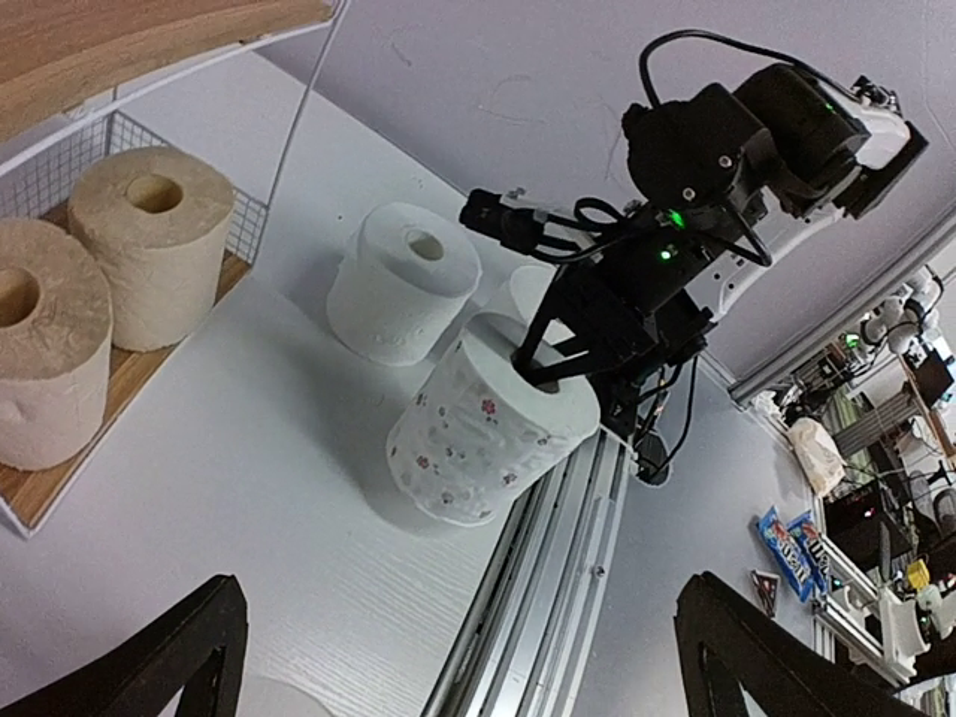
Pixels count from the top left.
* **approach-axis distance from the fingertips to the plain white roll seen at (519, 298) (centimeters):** 36.2
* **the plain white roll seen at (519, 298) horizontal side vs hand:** right
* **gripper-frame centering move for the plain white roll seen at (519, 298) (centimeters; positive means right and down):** 4.8, 6.2
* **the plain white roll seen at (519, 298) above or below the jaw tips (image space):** above
